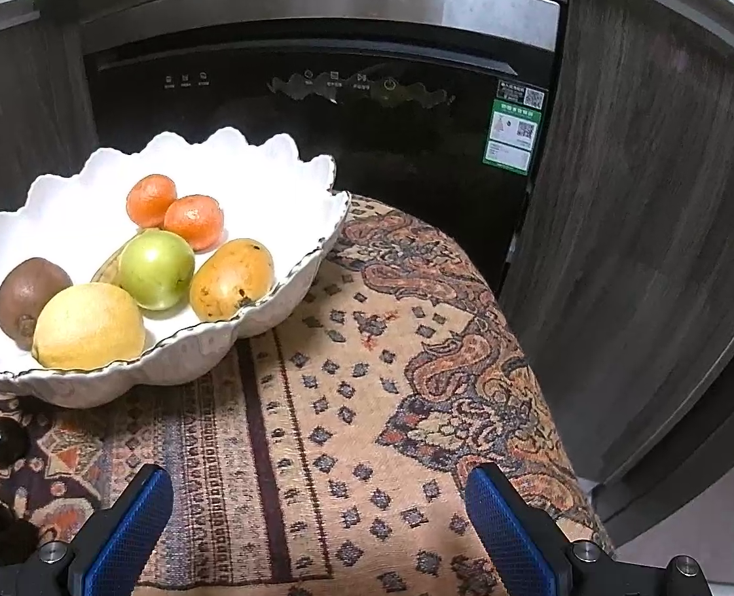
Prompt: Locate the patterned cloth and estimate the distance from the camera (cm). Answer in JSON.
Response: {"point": [378, 427], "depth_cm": 18.9}

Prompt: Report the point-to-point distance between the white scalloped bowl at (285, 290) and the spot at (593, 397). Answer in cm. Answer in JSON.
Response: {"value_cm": 48.8}

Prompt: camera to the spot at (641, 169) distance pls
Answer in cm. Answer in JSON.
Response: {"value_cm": 30.6}

